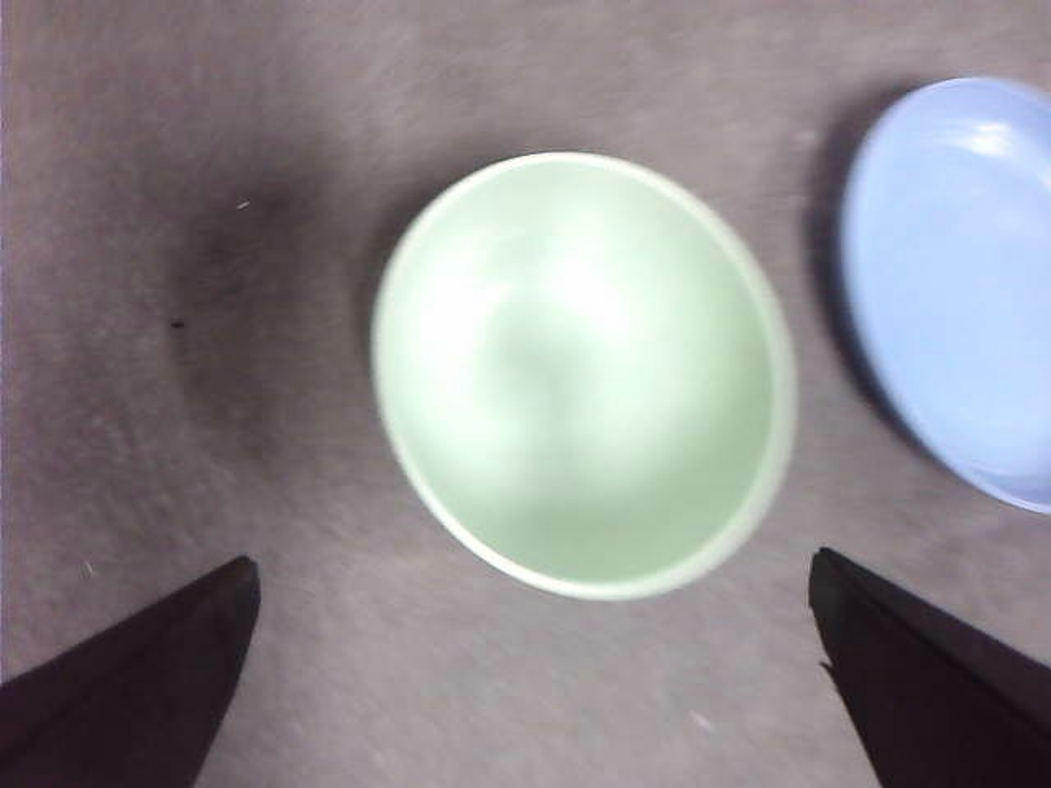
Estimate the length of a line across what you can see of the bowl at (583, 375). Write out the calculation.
True size ≈ 14.1 cm
Edges: (583, 153), (583, 598)
Size in pixels = 598 - 153 = 445 px
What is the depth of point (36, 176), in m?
0.241
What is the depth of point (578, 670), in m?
0.267
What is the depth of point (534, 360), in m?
0.285
